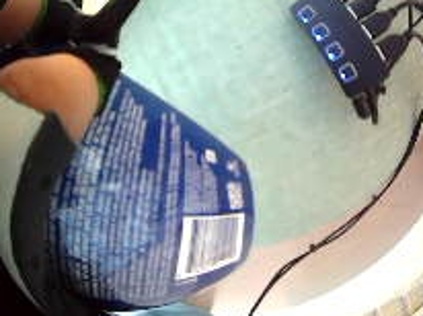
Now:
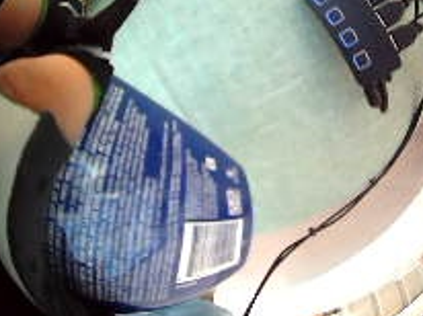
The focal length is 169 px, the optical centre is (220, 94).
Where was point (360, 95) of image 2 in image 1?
[351, 108]
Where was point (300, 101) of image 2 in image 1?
[293, 114]
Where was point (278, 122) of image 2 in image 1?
[271, 134]
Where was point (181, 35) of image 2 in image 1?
[182, 52]
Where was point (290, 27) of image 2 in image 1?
[282, 43]
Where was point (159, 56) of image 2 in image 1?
[161, 70]
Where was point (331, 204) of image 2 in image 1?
[329, 220]
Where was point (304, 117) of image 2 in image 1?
[297, 130]
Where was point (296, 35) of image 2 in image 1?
[288, 51]
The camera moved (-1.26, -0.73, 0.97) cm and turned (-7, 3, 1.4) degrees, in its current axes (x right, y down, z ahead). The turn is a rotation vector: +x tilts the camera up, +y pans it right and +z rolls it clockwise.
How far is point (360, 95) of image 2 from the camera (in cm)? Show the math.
Match in image 1: (351, 108)
Lens distortion: too large to triangulate
Estimated depth ≈ 13.3 cm
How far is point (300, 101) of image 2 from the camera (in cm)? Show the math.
Match in image 1: (293, 114)
Lens distortion: too large to triangulate
Estimated depth ≈ 14.2 cm
